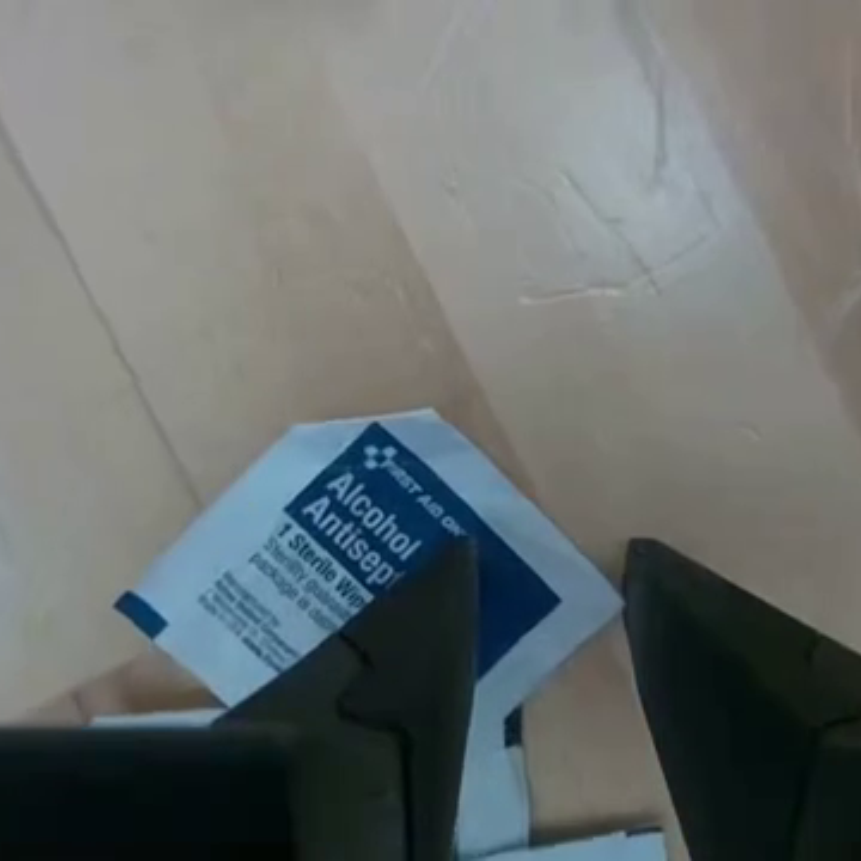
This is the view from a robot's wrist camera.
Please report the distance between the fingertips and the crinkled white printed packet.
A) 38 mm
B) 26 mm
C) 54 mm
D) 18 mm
A) 38 mm
